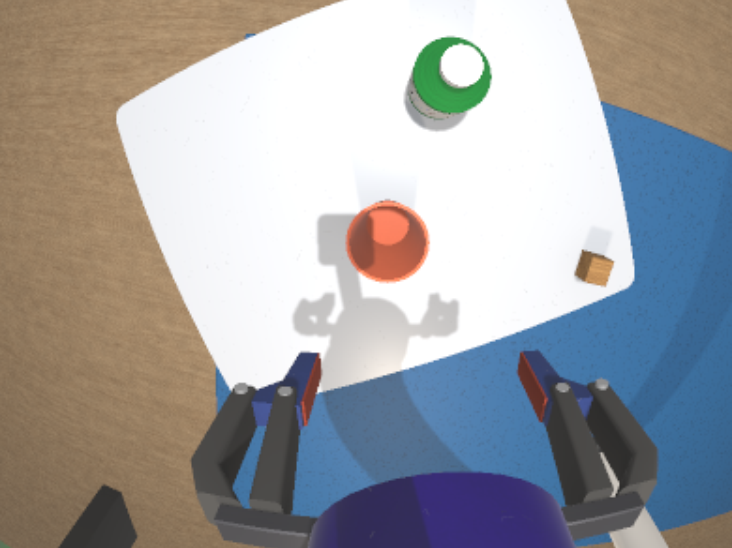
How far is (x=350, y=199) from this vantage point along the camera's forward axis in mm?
421

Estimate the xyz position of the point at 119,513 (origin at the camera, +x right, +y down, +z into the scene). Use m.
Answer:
(-1.467, 1.453, 1.852)

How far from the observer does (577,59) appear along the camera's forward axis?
356 mm

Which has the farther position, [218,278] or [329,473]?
[329,473]

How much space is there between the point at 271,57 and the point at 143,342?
1516 millimetres

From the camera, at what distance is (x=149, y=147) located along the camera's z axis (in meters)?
0.412

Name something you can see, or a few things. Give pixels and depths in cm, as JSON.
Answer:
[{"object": "cup", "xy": [387, 243], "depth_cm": 42.9}, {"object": "block", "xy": [594, 269], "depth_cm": 40.0}, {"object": "bottle", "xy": [455, 72], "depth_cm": 25.1}]

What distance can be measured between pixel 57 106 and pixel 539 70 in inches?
68.87

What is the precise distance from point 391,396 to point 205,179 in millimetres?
339

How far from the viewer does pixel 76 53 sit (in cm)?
116.6

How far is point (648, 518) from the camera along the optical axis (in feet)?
1.156

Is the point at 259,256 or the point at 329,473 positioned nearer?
the point at 259,256

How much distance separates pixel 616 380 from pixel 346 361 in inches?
14.53

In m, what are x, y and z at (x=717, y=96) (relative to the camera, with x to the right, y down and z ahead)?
(1.397, -0.667, 1.080)

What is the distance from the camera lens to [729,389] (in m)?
0.487

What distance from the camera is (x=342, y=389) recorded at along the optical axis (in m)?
0.497

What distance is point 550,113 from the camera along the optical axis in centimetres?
37.9
